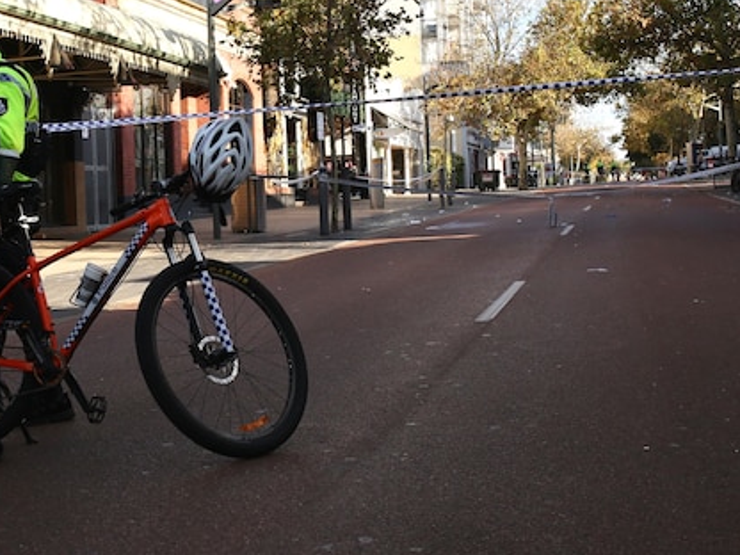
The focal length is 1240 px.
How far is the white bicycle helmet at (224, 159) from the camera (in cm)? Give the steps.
Endpoints: (219, 117), (219, 202)
True span ≈ 32.2 cm
Span in pixels = 202 - 117 = 85 px
Distance from the camera = focal length · true span / span in pixels = 1240 · 32.2 / 85 = 469.7 cm
